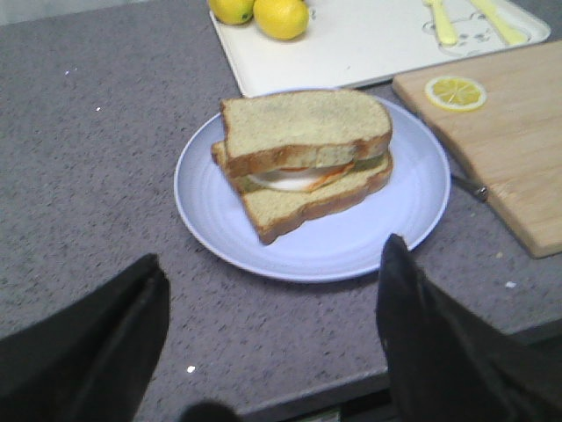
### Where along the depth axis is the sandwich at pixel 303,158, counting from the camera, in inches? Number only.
13.2

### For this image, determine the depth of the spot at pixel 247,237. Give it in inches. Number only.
13.7

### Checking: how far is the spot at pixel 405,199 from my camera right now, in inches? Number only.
14.2

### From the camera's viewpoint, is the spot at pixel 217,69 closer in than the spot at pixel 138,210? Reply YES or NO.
NO

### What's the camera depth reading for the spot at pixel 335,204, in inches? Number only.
13.9

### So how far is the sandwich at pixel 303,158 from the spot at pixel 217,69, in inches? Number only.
9.8

